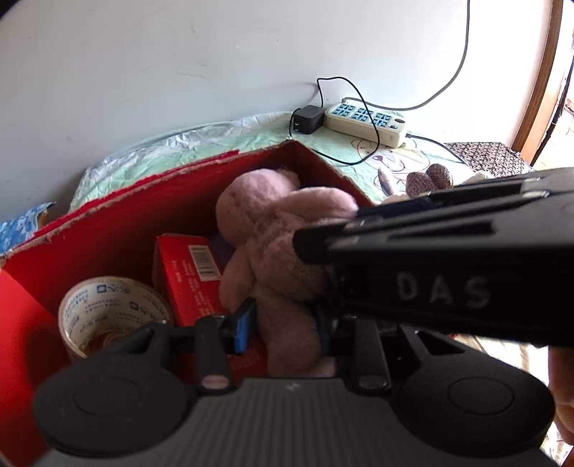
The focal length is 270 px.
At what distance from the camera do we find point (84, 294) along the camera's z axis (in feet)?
0.480

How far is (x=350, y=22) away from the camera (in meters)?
0.430

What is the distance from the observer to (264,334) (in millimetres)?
129

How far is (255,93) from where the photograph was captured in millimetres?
491

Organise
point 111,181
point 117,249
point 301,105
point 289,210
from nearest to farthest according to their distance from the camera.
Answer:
point 289,210, point 117,249, point 111,181, point 301,105

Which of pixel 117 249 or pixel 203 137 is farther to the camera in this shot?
pixel 203 137

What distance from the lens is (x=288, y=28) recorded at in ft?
1.340

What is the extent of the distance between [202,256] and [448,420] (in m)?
0.183

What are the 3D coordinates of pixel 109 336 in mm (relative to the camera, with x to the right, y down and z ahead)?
(-161, 84, 178)

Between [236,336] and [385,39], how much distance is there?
67.8 centimetres

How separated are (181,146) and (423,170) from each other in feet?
1.488

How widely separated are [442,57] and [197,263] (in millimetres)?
816

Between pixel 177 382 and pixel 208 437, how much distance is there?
2.1cm

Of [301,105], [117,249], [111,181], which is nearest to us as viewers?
[117,249]

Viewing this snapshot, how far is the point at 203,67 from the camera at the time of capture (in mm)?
411

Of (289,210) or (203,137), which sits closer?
(289,210)

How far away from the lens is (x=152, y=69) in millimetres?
369

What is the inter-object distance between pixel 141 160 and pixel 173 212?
1.045 ft

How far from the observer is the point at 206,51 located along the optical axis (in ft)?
1.277

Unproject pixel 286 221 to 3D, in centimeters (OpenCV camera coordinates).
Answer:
(-0.5, -0.9, 14.7)

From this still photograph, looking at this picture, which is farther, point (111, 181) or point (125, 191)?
point (111, 181)

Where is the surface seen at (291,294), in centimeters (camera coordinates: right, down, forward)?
(-0.2, 2.7, 12.7)

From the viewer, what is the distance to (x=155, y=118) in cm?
44.2
